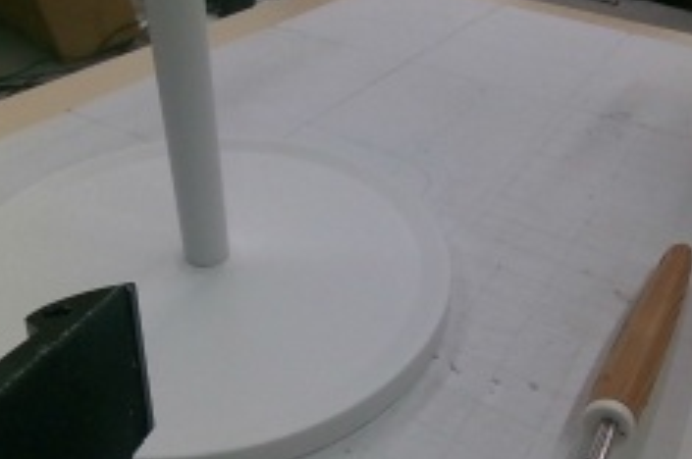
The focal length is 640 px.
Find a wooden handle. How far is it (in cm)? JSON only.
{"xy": [637, 351], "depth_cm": 22.7}
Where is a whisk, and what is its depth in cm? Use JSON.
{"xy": [619, 392], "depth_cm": 21.1}
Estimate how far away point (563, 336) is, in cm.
26.5
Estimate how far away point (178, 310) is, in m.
0.249
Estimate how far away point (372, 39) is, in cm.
52.9
